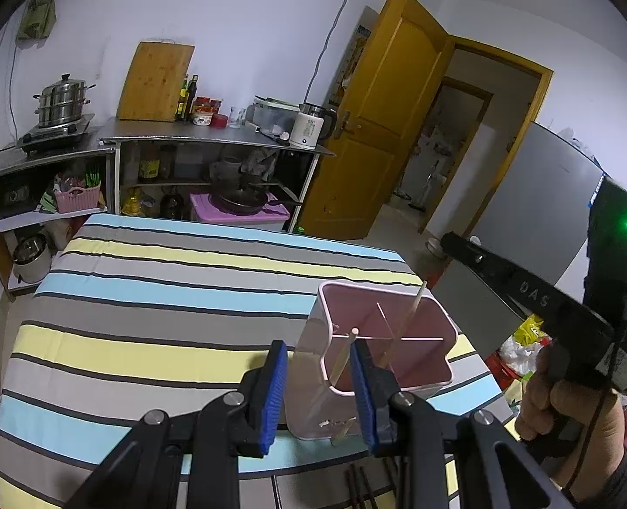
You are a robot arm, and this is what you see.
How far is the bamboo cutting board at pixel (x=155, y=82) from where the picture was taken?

Approximately 95.7 cm.

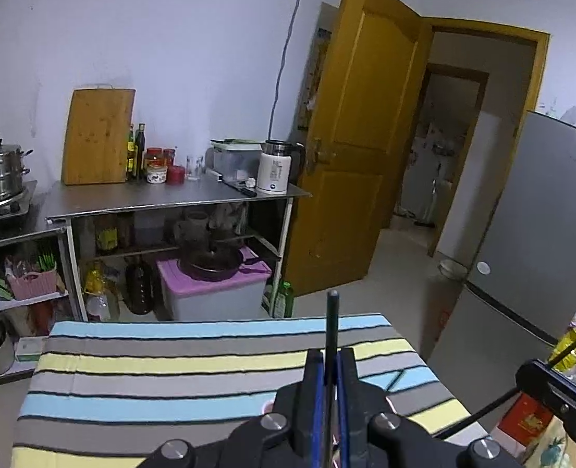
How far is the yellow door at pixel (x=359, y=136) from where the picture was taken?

Approximately 174.4 cm.

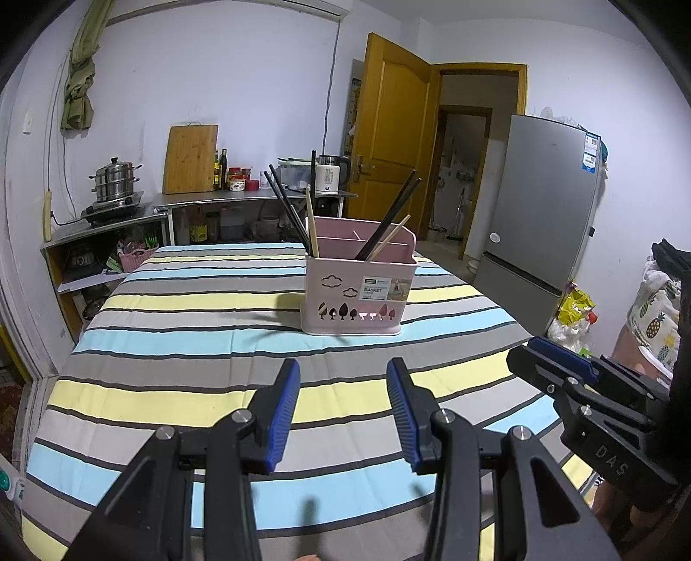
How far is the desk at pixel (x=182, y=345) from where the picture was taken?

Approximately 28.9 cm.

